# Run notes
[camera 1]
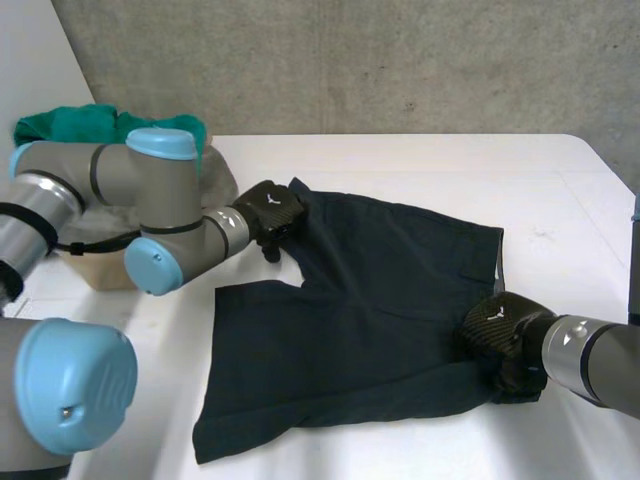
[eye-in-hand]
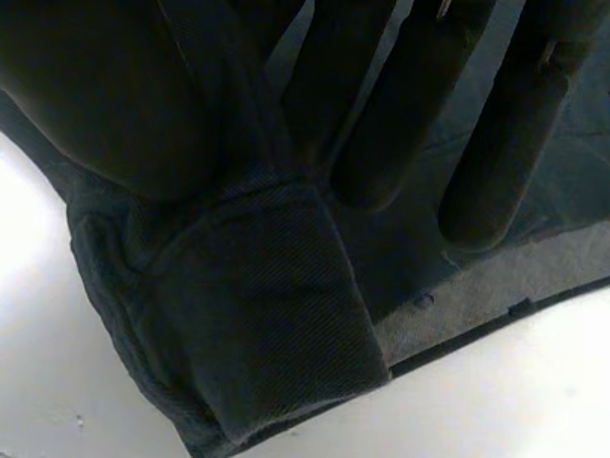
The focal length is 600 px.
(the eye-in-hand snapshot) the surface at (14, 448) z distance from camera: 13.1cm
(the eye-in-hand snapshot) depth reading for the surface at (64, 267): 14.8cm
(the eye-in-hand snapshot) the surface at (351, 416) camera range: 17.1cm
